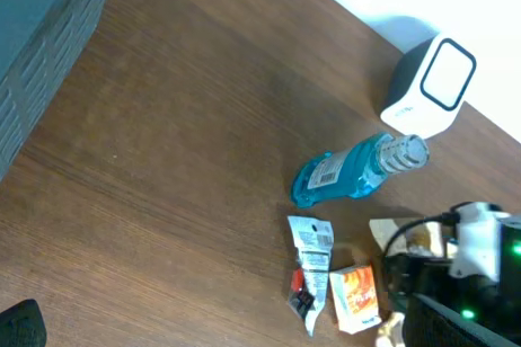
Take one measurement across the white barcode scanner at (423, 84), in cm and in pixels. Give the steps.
Physical size ~ 10.5 cm
Edges: (393, 72), (462, 99)
Apparent size = sqrt((462 - 393)**2 + (99 - 72)**2) = 74 px
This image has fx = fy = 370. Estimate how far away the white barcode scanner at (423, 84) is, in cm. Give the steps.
Depth = focal length * physical size / apparent size = 370 * 10.5 / 74 = 52.5 cm
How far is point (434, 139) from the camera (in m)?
0.588
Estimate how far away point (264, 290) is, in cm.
43.9
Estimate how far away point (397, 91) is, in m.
0.529
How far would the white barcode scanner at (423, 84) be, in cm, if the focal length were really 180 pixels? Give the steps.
Depth = focal length * physical size / apparent size = 180 * 10.5 / 74 = 25.5 cm
